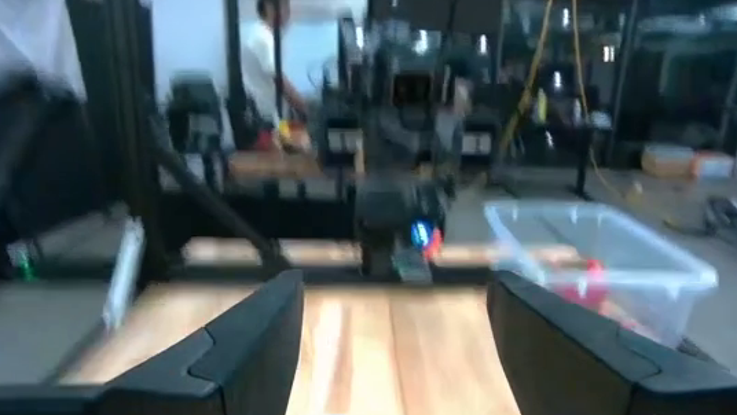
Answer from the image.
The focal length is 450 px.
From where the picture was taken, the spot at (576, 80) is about 4.07 m away.
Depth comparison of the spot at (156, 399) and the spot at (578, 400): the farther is the spot at (578, 400).
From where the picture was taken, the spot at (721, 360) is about 2.01 m away.
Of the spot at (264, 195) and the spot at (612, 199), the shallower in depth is the spot at (264, 195).
